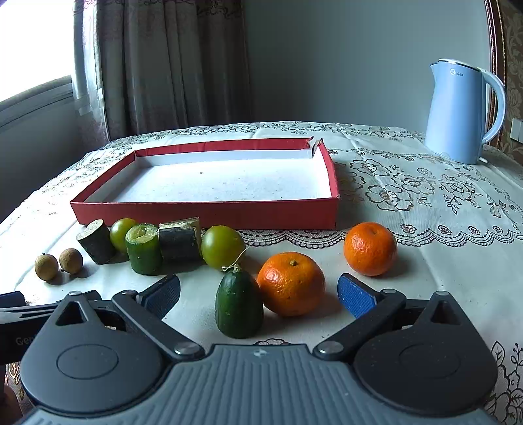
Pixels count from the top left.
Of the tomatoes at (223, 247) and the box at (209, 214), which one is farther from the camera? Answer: box
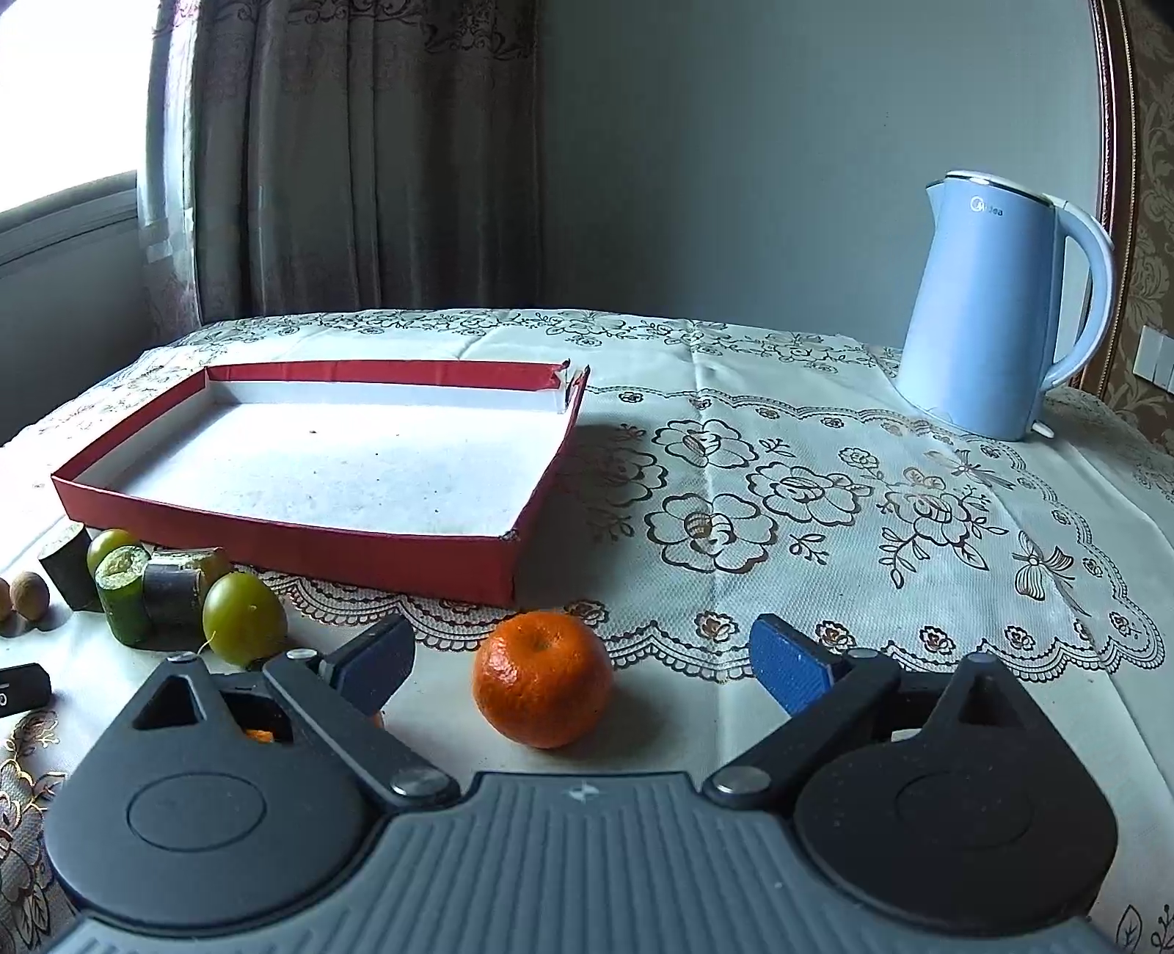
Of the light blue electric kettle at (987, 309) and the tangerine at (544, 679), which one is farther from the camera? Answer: light blue electric kettle
